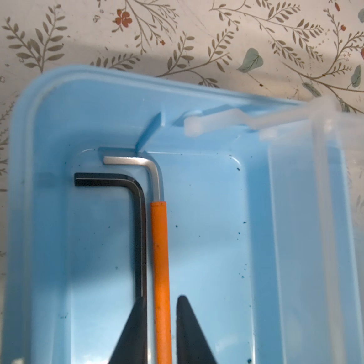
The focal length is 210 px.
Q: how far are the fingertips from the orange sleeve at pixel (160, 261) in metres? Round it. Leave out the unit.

0.04

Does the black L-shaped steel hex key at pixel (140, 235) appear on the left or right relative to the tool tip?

left

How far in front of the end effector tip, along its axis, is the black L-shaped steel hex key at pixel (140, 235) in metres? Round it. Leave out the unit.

0.05

